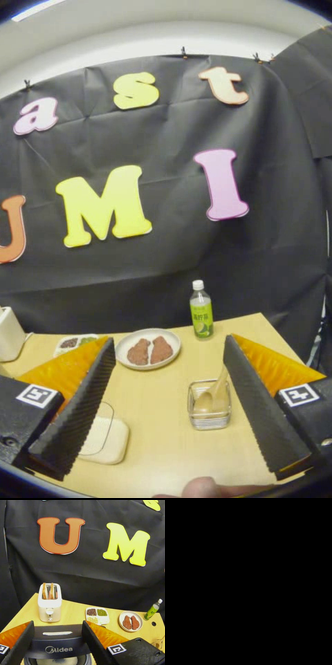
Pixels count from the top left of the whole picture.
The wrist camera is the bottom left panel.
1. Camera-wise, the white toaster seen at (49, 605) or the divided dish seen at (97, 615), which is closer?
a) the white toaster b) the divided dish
a) the white toaster
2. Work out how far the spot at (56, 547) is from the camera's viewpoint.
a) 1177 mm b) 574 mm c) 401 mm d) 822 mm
b) 574 mm
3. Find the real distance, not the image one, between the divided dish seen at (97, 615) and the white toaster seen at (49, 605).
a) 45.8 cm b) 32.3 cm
b) 32.3 cm
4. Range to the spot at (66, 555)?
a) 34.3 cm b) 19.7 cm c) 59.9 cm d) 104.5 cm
c) 59.9 cm
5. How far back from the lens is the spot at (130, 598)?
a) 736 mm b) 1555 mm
a) 736 mm
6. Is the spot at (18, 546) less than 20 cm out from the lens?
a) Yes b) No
b) No
